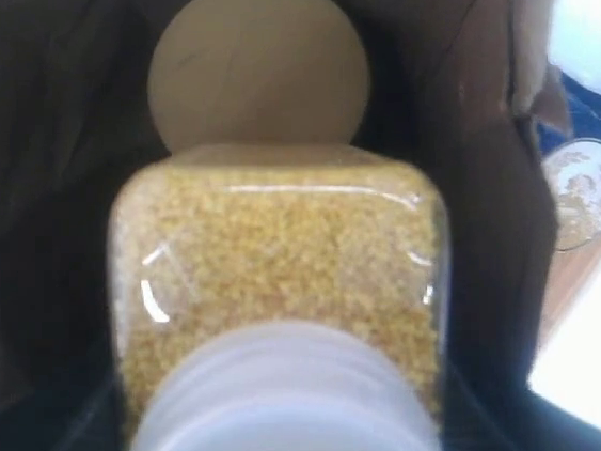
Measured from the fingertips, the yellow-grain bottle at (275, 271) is 4.8cm away.
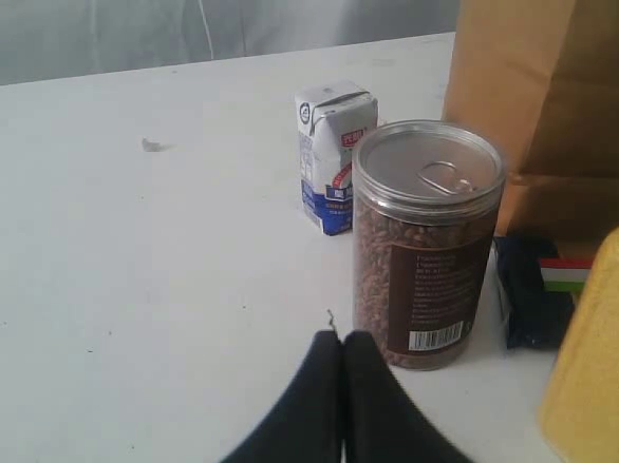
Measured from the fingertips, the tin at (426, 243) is 12.8cm away.
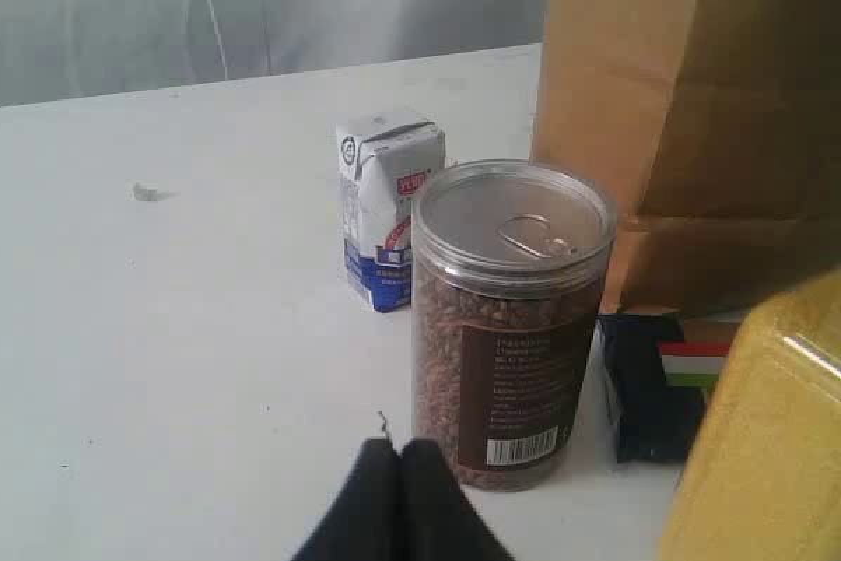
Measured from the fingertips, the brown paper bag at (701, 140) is 25.1cm away.
